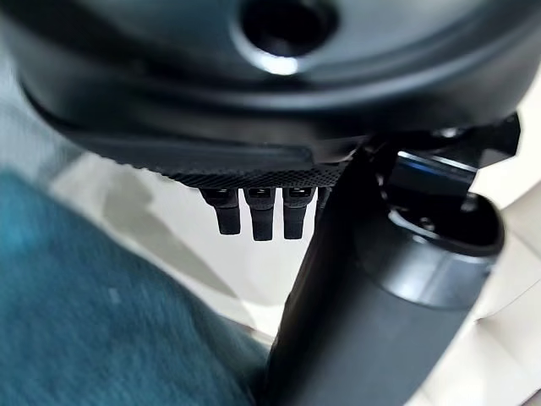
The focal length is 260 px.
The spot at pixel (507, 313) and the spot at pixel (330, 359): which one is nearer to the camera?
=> The spot at pixel (330, 359).
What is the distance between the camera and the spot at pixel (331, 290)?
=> 6.3 cm.
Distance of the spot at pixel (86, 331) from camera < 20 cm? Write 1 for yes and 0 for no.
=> 1
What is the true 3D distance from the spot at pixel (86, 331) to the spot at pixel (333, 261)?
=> 6.4 cm.
